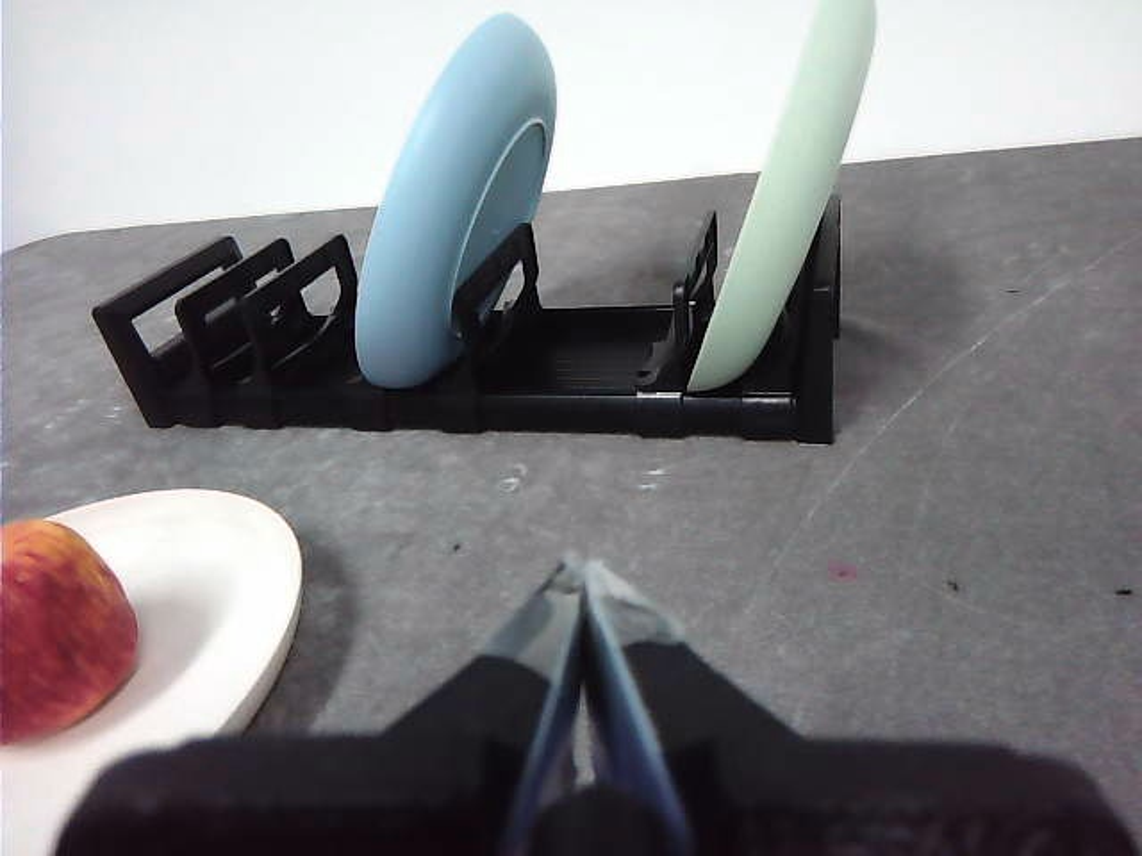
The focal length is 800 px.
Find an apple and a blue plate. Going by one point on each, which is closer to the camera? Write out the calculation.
Apple: at (54, 628), depth ~ 26.8 cm
Blue plate: at (448, 222), depth ~ 34.8 cm
Comparison: 26.8 < 34.8
Closer to the camera: apple
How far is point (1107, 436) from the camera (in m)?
0.34
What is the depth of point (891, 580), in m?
0.29
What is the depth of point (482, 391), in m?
0.43
